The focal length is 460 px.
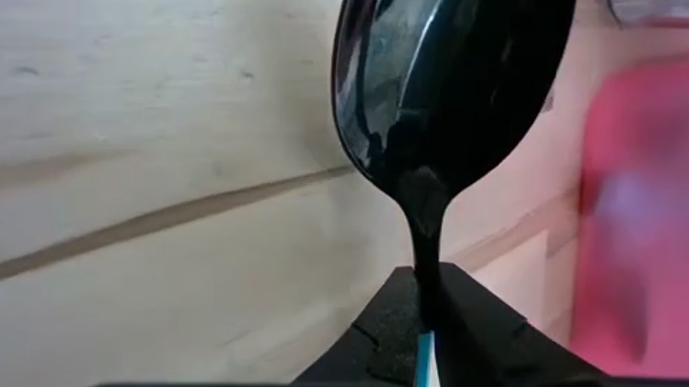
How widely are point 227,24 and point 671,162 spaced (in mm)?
142

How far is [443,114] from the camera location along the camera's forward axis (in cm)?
8.7

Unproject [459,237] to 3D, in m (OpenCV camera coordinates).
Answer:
(0.033, 0.012, 0.128)

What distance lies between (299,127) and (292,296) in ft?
0.114

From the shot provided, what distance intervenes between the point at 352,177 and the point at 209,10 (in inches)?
1.68

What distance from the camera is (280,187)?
0.294ft

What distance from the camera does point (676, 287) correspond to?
15.1cm

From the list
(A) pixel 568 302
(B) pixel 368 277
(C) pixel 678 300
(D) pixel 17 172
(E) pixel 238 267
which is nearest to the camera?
(D) pixel 17 172

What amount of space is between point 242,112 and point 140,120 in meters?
0.016

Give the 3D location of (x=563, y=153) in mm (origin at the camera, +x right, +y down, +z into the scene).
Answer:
(76, -14, 155)

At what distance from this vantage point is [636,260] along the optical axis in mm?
161

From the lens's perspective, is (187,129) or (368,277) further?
(368,277)

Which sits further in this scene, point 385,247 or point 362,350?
point 385,247

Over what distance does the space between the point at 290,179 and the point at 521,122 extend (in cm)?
4.7

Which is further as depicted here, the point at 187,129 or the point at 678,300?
the point at 678,300

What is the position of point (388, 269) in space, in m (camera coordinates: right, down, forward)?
(0.011, 0.019, 0.113)

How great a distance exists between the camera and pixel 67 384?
2.90 inches

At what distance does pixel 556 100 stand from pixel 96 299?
0.137m

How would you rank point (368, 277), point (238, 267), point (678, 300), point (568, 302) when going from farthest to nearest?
point (568, 302) > point (678, 300) > point (368, 277) > point (238, 267)

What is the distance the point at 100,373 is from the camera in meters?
0.077

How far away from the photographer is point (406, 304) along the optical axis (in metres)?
0.081

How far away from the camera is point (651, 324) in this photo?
0.163 m

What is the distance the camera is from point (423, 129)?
87 millimetres
